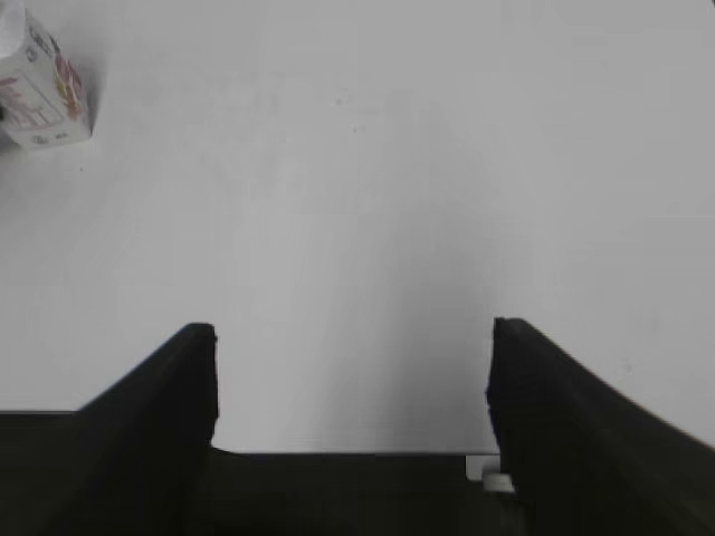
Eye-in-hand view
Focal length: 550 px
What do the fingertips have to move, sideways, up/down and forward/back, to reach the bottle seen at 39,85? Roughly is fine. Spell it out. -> twenty centimetres to the left, then two centimetres up, then twenty-nine centimetres forward
